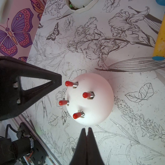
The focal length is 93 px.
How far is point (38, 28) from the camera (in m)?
0.474
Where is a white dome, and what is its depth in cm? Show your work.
Pixel: (96, 102)
Edge pixels: (70, 115), (106, 80)
Size in pixels = √((106 − 70)² + (115 − 80)²) = 50 px
Real size ≈ 10.3 cm
Distance = focal length × real size ÷ size in pixels = 93 × 10.3 ÷ 50 = 19.2 cm
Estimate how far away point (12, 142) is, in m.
0.346
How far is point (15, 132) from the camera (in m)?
0.427
